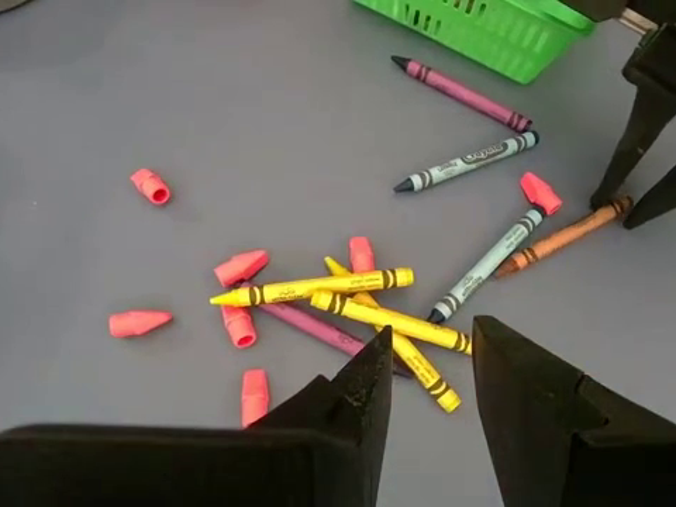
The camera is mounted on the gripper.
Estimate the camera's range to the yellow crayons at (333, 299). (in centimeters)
~20.3 centimeters

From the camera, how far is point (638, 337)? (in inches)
~8.5 inches

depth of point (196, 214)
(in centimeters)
~23.9 centimeters

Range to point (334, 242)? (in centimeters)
~23.3 centimeters

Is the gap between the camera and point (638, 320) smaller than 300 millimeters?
Yes

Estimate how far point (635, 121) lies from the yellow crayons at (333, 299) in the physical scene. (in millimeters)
~161 millimeters

